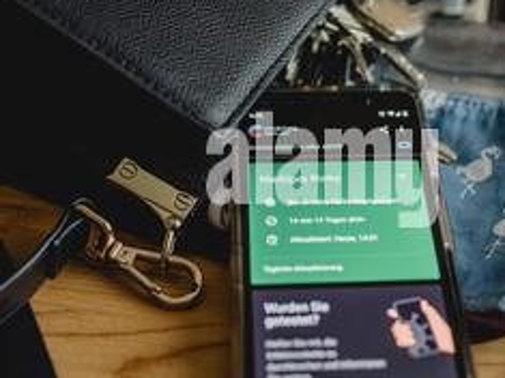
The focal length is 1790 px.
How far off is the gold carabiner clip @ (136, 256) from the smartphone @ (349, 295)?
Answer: ~8.0 cm
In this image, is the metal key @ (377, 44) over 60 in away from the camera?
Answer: No
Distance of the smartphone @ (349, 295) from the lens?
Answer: ~58.1 cm
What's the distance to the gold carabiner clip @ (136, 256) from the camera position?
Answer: ~61.4 cm
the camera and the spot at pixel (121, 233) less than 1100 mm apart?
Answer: Yes
